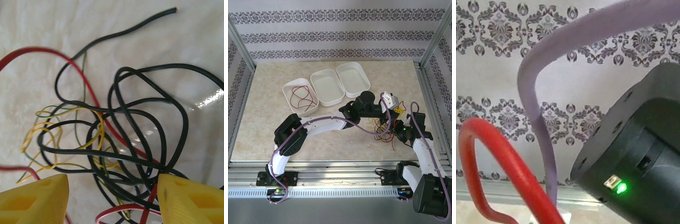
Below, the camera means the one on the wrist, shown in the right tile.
(1) Taking depth into account, what's the distance between the spot at <472, 99> and the spot at <623, 66>? Round it. Use a full sentence.
Solution: The estimated distance from the spot at <623, 66> to the spot at <472, 99> is 8 in.
(2) need distance the spot at <527, 126> to the spot at <591, 69>
Round it. Reply in plain English.
Solution: Straight-line distance, the spot at <527, 126> to the spot at <591, 69>: 5 in.
(3) Estimate the camera's range to the spot at <587, 95>. Round it. Use a full sentence.
Solution: The photo places the spot at <587, 95> at a depth of 18 in.
(4) What's the depth to the spot at <511, 16>? Round it. Use a full sentence.
Solution: From where the picture was taken, the spot at <511, 16> is about 16 in away.
(5) The spot at <527, 126> closer than 40 in to the lens? True or false?
Solution: true
(6) Judge whether the spot at <472, 99> lies more than 8 in away from the camera. True or false?
Solution: true
(7) Estimate how far from the lens the spot at <504, 118> is. Round it. Tell me briefly.
Solution: The depth of the spot at <504, 118> is 19 in.
(8) How far from the camera would you say the spot at <623, 66> is? Round it. Use a full sentence.
Solution: Relative to the camera, the spot at <623, 66> sits at a depth of 17 in.
